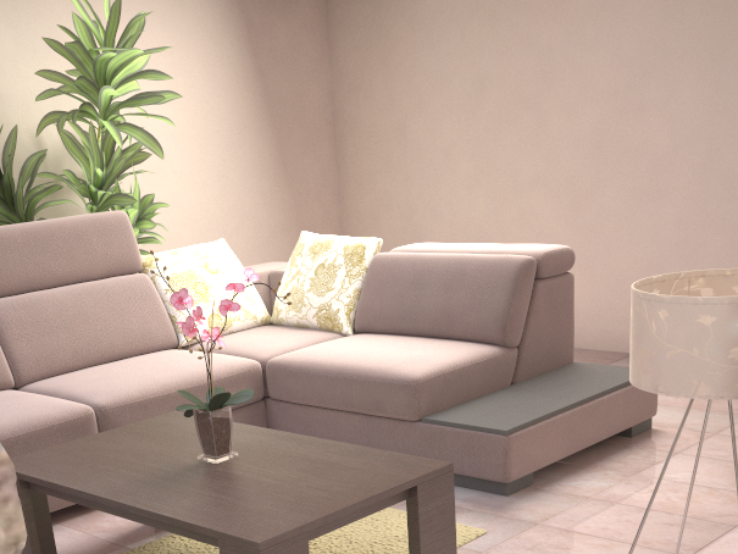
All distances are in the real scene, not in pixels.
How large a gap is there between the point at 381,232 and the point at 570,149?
136 centimetres

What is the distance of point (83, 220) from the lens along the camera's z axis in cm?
463

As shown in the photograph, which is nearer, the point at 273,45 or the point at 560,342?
the point at 560,342

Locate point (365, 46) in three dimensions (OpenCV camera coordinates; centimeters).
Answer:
(-3, -125, 671)

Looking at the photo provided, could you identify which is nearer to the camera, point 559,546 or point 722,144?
point 559,546

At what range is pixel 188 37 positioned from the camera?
6.15 m

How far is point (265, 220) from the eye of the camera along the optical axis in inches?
259

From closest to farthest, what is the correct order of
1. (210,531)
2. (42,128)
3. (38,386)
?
1. (210,531)
2. (38,386)
3. (42,128)

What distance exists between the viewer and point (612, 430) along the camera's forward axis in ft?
13.5

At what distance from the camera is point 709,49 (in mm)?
5352

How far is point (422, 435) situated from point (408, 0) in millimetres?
3269

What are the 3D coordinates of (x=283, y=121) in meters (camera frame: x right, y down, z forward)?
(-0.49, -0.85, 6.65)

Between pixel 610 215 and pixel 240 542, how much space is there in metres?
3.73

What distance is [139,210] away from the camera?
5224 mm

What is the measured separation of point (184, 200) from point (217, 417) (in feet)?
10.5

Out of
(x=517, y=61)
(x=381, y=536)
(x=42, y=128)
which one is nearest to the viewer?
(x=381, y=536)

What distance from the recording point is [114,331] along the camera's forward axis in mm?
4492

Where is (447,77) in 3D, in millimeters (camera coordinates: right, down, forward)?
(409, -1023, 6350)

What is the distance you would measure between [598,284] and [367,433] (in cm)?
222

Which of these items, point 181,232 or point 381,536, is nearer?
point 381,536

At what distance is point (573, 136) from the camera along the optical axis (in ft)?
19.2

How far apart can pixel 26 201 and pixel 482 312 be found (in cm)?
217

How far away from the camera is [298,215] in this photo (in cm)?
676
